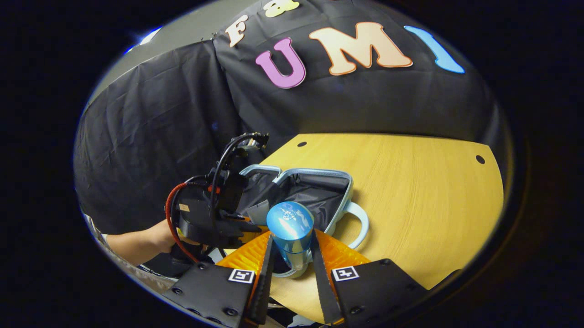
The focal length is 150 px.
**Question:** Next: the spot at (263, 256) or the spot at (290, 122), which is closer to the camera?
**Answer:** The spot at (263, 256).

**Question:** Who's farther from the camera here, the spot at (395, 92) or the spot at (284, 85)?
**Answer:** The spot at (284, 85).

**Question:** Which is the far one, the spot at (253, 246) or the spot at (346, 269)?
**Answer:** The spot at (253, 246).

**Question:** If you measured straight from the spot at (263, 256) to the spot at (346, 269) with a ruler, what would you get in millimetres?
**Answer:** 62 millimetres.

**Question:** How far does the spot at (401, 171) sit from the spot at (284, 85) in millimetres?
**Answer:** 699 millimetres.

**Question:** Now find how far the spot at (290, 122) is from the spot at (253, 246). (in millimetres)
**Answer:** 847 millimetres.

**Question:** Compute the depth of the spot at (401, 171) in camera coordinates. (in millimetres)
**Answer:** 365 millimetres.

